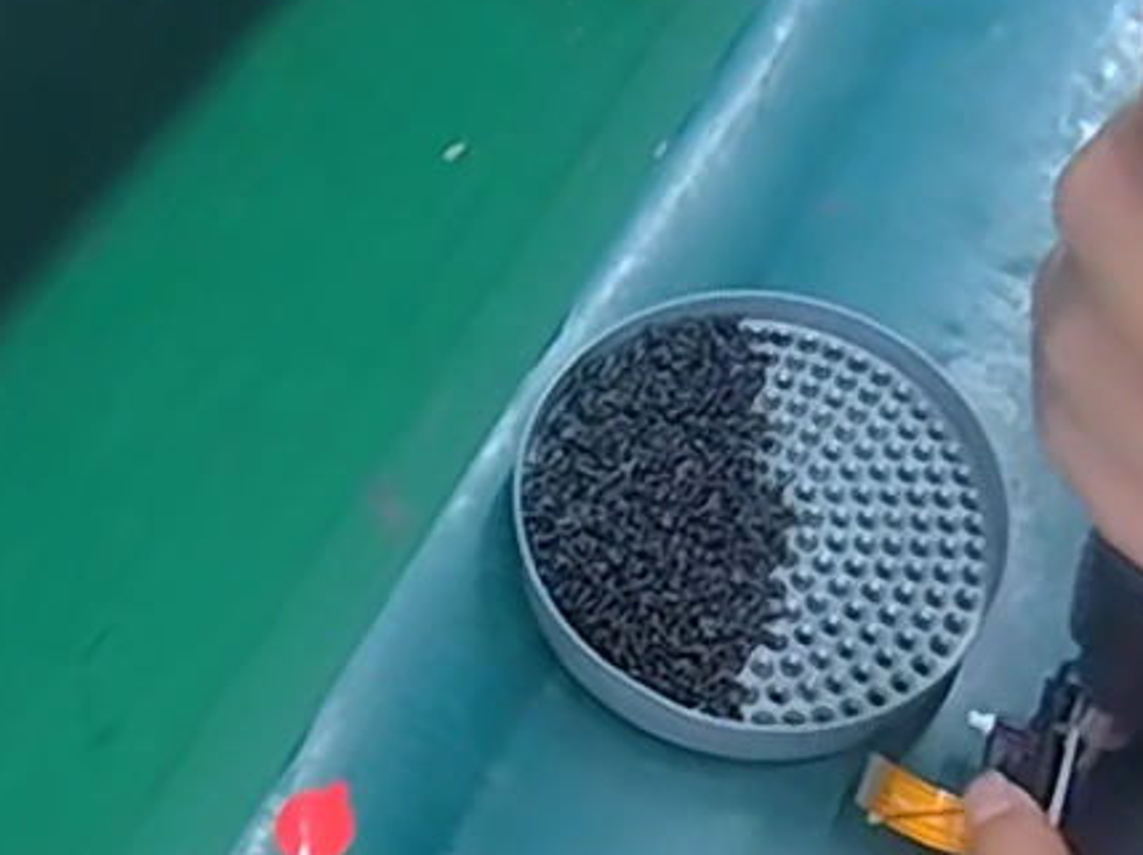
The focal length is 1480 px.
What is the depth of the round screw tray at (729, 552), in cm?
35.2
